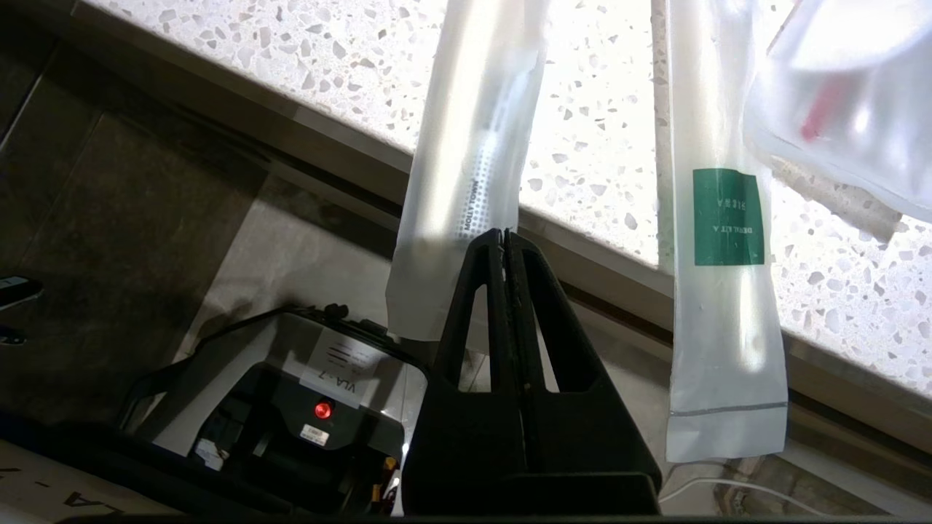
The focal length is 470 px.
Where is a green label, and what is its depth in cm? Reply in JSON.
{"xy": [726, 199], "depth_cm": 13.9}
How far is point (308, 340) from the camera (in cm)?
74.2
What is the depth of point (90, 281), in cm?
64.8
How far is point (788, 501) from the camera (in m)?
0.98
